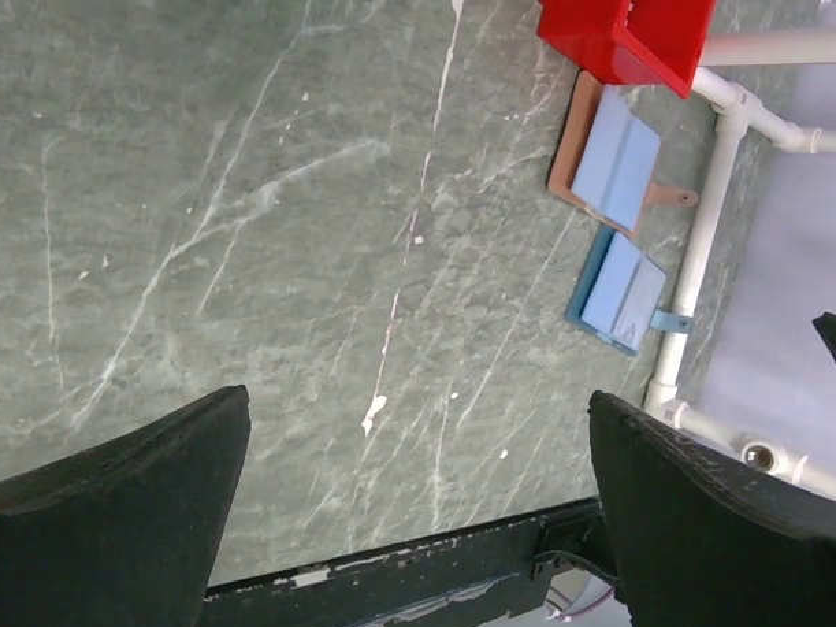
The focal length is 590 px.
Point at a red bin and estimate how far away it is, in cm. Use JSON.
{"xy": [628, 40], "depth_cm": 40.8}
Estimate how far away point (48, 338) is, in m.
0.29
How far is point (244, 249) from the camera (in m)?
0.35
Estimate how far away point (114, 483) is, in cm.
8.8
